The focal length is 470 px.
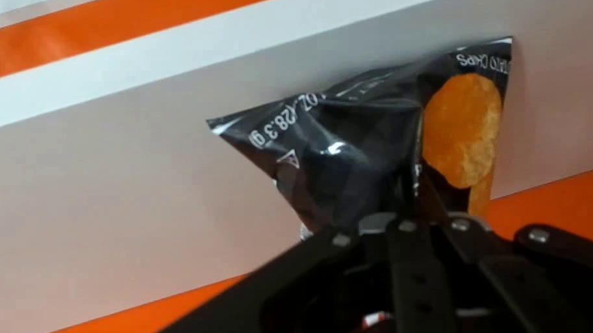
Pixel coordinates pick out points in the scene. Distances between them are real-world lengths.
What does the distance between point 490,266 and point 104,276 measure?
10.06 inches

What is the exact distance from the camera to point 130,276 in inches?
11.84

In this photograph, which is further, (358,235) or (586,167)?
(586,167)

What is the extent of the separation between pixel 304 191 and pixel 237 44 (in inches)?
2.40

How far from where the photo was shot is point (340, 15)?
17.2cm

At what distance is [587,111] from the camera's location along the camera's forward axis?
0.854ft

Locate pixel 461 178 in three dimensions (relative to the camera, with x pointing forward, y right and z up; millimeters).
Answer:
(165, 59, -4)

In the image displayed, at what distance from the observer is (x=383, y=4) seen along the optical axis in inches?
6.72

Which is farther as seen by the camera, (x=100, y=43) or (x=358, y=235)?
(x=100, y=43)

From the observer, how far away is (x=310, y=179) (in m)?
0.15

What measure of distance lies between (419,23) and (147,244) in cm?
19.0

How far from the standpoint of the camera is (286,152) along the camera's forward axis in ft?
0.50

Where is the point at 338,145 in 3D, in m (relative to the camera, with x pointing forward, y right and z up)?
(0.148, 0.013, 0.007)

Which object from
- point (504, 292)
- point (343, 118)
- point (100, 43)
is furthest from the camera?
point (100, 43)

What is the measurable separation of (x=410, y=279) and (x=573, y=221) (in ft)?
0.91

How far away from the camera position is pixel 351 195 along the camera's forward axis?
15.2cm

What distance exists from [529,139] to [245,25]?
18.5 cm

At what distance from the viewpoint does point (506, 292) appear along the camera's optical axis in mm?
88

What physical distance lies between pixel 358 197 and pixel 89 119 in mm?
107

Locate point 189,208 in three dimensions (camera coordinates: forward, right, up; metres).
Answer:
(0.251, -0.056, -0.022)

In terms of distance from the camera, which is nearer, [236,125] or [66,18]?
[236,125]

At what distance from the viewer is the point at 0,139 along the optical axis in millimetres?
182

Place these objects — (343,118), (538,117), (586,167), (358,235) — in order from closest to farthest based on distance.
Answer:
(358,235)
(343,118)
(538,117)
(586,167)
